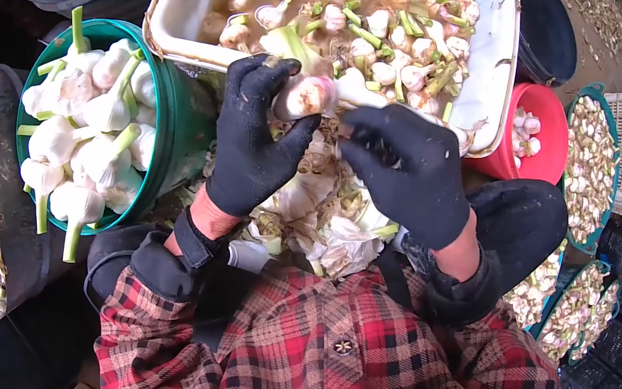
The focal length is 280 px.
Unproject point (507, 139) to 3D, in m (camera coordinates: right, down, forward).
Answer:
(0.399, -0.103, 0.452)

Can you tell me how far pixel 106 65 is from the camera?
0.743ft

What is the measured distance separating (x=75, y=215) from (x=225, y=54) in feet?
0.88

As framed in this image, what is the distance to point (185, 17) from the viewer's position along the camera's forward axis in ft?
0.99

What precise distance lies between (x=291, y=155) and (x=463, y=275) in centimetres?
18.9

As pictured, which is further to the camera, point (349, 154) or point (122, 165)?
point (122, 165)

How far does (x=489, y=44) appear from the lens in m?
0.33

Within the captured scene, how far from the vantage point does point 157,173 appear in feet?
0.99

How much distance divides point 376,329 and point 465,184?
63.6cm

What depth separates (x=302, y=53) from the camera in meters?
0.22

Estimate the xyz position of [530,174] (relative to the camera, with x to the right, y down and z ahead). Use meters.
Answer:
(0.594, -0.044, 0.581)

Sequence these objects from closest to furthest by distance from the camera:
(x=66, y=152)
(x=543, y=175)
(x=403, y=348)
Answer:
(x=403, y=348) < (x=66, y=152) < (x=543, y=175)

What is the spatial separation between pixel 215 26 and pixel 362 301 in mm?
415

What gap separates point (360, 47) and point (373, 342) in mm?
379

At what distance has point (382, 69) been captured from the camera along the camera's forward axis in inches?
14.84

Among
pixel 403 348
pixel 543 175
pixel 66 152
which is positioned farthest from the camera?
pixel 543 175

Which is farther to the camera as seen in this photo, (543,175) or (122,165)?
(543,175)

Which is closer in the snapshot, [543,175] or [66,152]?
[66,152]

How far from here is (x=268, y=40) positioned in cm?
20.9

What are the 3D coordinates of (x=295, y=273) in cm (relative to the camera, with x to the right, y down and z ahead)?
(-2.4, 12.3, 42.2)

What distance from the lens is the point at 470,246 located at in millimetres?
213

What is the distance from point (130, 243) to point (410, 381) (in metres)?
0.31

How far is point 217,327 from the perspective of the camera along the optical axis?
13.94 inches
